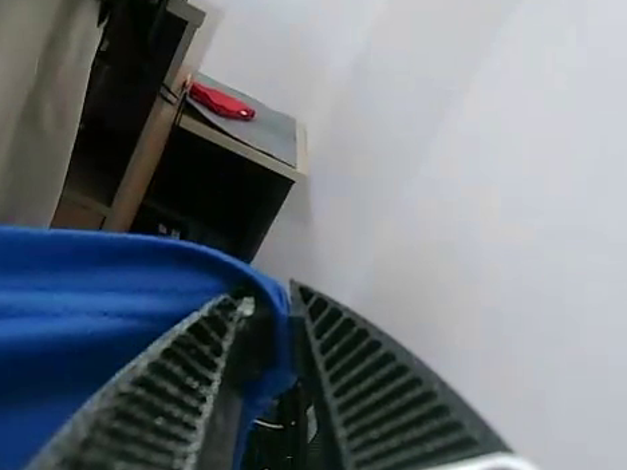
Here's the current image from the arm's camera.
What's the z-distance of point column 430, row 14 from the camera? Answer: In this image, the depth of point column 430, row 14 is roughly 115.7 cm.
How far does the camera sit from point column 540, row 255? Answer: Relative to the camera, point column 540, row 255 sits at a depth of 75.4 cm.
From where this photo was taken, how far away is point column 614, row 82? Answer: Point column 614, row 82 has a depth from the camera of 72.6 cm.
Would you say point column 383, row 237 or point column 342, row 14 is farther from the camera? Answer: Out of point column 383, row 237 and point column 342, row 14, the one further from the camera is point column 342, row 14.
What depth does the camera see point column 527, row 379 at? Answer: The camera depth at point column 527, row 379 is 71.9 cm.
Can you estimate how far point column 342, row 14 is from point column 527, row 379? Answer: In the real scene, point column 527, row 379 and point column 342, row 14 are separated by 93.5 cm, point to point.
